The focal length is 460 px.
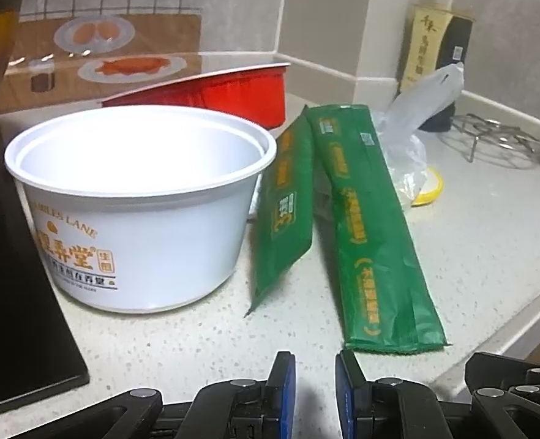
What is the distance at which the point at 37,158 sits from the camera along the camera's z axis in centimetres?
23.6

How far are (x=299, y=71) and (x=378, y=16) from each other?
163mm

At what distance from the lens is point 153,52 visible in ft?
2.075

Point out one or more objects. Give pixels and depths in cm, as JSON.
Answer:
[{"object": "empty white noodle bowl", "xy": [144, 208], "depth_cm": 19.0}, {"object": "worktop", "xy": [493, 239], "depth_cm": 36.7}, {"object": "red plastic tray", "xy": [236, 92], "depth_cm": 35.7}]

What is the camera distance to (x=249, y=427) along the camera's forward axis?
0.304 feet

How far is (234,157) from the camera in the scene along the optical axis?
27.4 cm

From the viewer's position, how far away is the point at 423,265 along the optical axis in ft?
1.041

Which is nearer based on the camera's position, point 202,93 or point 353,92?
point 202,93

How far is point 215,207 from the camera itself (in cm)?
21.3

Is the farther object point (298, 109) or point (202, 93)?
point (298, 109)

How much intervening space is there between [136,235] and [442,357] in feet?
0.572

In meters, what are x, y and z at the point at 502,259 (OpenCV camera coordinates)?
(0.188, 0.031, 0.338)

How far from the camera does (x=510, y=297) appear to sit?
0.955 ft

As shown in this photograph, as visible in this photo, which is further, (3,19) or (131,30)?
(131,30)

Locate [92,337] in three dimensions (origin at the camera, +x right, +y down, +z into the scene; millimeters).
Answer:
(-94, 61, 224)

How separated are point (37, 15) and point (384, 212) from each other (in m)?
0.511

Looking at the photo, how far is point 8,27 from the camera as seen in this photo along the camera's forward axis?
228 mm

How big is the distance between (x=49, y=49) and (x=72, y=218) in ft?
1.529
